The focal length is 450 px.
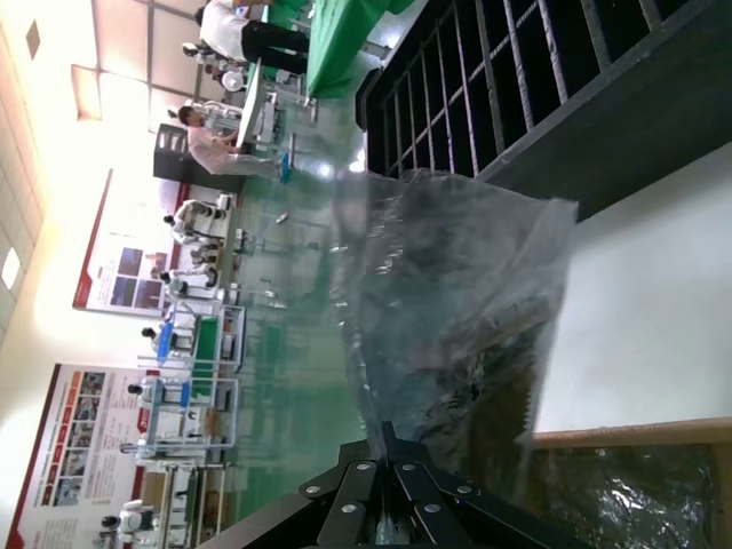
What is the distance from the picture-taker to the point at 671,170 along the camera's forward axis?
15.22 inches

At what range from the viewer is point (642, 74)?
28.7 cm

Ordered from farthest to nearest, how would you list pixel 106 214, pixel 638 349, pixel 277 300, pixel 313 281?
pixel 106 214
pixel 277 300
pixel 313 281
pixel 638 349

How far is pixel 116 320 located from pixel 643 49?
25.725 feet

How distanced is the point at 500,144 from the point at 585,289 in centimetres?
17.6

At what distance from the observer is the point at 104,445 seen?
6375 mm

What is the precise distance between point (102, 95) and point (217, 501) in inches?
266.72

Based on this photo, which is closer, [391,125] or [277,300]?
[391,125]

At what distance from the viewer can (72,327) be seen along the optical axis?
670.8 centimetres

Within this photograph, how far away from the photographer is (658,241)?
40.3cm

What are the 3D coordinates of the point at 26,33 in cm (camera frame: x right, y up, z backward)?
(-442.6, 314.3, -585.4)

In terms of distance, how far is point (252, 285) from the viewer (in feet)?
22.728

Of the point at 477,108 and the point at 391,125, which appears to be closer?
the point at 477,108

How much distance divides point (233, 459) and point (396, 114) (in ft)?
20.891

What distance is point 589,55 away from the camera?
39.7 cm

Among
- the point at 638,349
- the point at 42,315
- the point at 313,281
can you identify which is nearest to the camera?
the point at 638,349

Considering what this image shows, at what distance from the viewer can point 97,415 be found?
6.454 metres

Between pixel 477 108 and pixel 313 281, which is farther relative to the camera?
pixel 313 281

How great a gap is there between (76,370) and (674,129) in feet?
25.527

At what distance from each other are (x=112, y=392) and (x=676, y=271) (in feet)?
24.947

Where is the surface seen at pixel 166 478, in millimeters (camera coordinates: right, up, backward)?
(-2593, -2721, -5870)

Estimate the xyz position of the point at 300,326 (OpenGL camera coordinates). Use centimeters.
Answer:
(-60.2, -51.9, -431.7)

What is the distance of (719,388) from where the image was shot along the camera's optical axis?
0.340m
